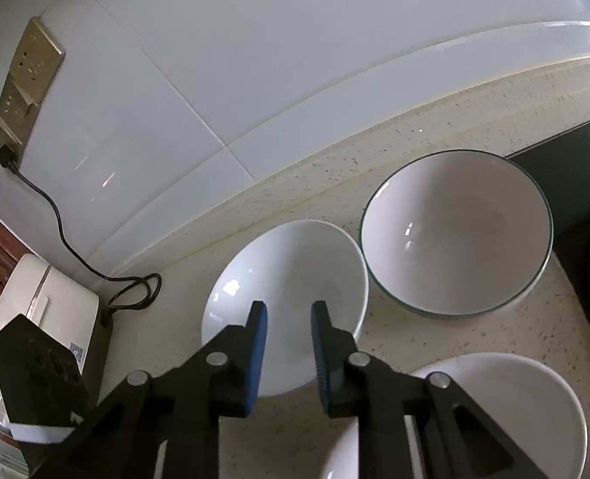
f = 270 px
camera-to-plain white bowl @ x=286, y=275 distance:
0.210 m
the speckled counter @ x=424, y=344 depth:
0.152 m
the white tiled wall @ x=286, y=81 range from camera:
0.233 m
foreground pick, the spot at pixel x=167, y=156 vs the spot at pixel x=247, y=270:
The spot at pixel x=247, y=270
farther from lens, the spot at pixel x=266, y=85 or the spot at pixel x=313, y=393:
The spot at pixel x=266, y=85
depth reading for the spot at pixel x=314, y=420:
0.145 m
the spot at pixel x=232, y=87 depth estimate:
0.234 m
